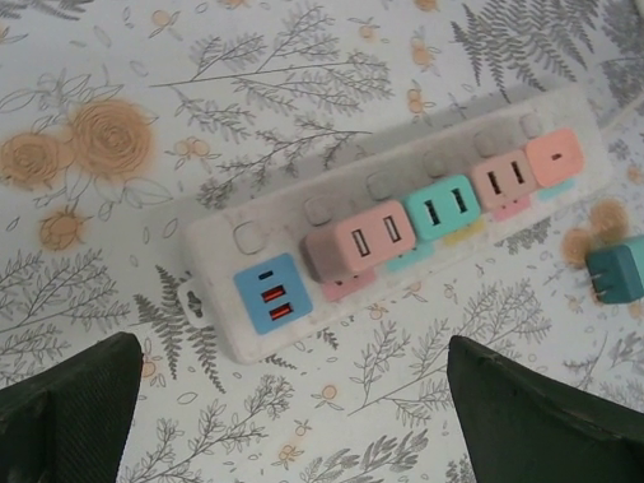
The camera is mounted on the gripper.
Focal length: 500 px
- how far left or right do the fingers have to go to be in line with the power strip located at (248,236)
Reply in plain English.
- Relative to the jaws, the side-to-side position of the power strip located at (248,236) is 23 mm left.
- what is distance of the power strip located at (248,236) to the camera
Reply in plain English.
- The estimated depth of the power strip located at (248,236) from the camera is 256 mm.
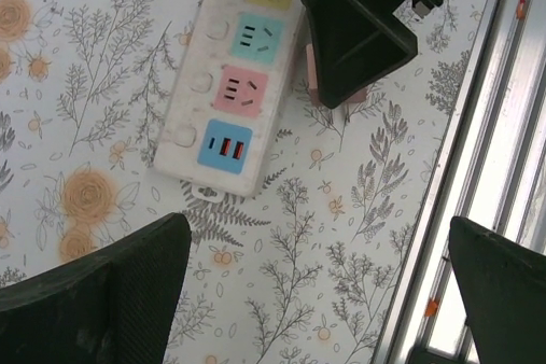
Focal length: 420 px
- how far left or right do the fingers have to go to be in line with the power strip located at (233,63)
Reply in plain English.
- Relative to the jaws, the side-to-side position of the power strip located at (233,63) is 63 mm left.
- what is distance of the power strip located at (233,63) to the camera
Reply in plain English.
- The estimated depth of the power strip located at (233,63) from the camera is 311 mm.
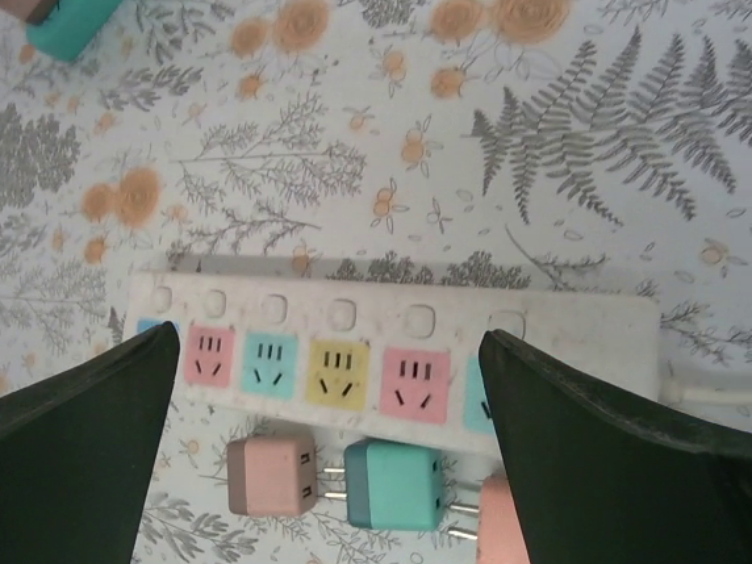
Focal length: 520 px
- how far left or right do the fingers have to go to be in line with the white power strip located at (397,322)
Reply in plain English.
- Relative to the jaws, the side-to-side position of the white power strip located at (397,322) is 33 mm right.
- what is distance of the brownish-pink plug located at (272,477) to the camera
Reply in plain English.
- The estimated depth of the brownish-pink plug located at (272,477) from the camera is 282 mm.
